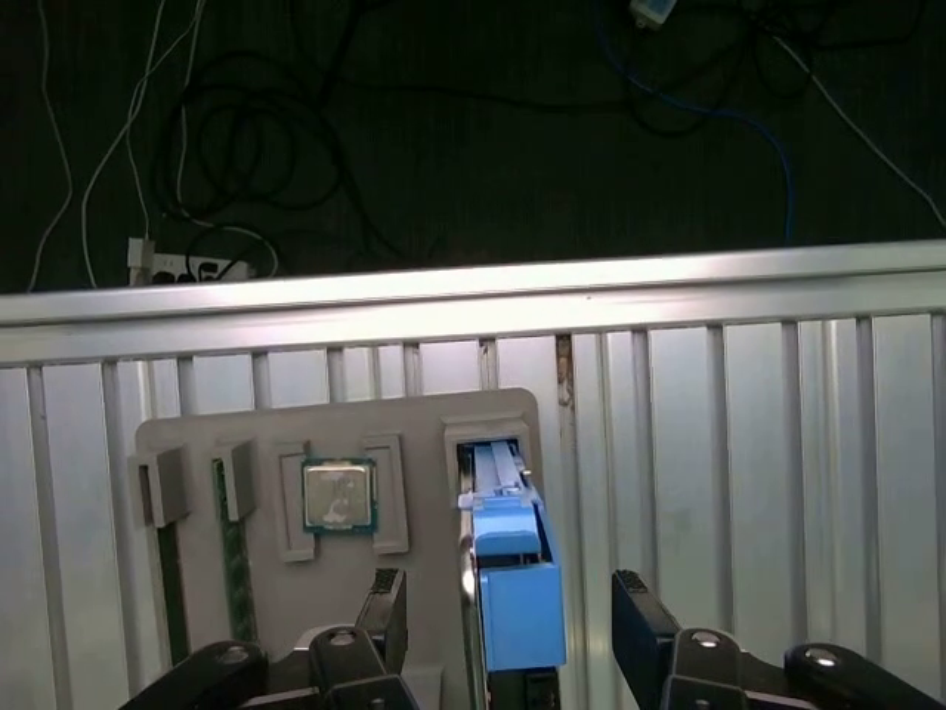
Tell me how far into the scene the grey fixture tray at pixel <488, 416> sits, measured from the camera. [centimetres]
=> ~29.8 cm
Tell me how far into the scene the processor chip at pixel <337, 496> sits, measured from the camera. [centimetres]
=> ~28.7 cm
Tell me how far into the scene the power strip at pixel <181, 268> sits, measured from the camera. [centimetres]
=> ~112.3 cm
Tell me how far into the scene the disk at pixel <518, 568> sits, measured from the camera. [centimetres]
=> ~14.9 cm
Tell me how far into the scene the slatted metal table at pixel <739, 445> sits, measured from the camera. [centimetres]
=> ~30.9 cm
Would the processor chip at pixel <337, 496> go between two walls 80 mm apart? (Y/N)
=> Y
